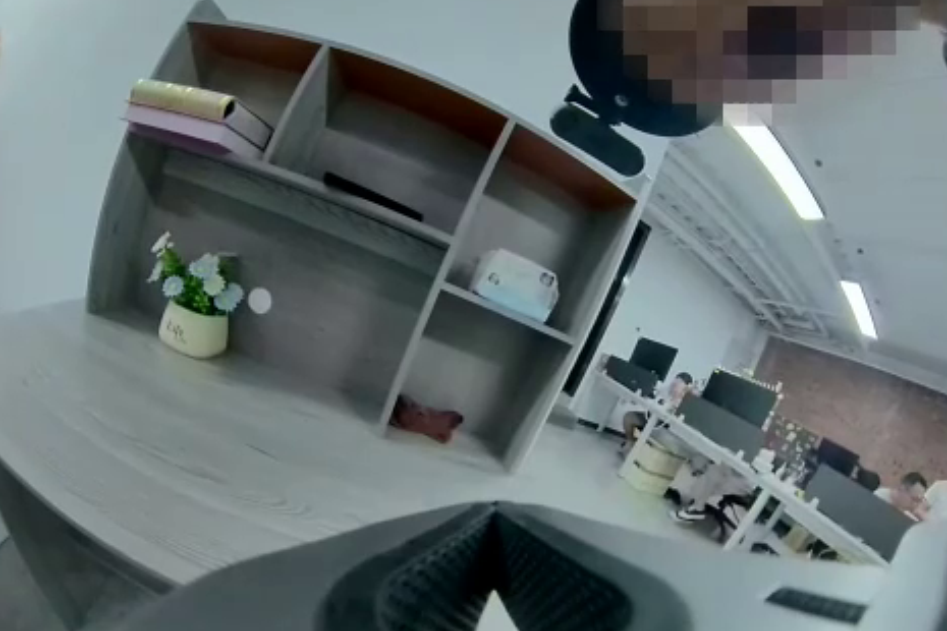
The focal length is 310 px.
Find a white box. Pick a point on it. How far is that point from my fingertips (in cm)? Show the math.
Where the fingertips would meet: pixel (509, 498), depth ≈ 11.0 cm
White box: pixel (516, 281), depth ≈ 49.0 cm
Ahead = object depth - fingertip depth = 49.0 - 11.0 = 38.0 cm
Right of the fingertips ≈ 3.7 cm
Down from the fingertips ≈ -17.7 cm
Distance = √(ahead² + right² + down²) = √(38.0² + 3.7² + (-17.7)²) = 42.1 cm
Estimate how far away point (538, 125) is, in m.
0.492
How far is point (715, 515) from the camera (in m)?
2.358
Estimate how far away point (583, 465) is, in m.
2.702
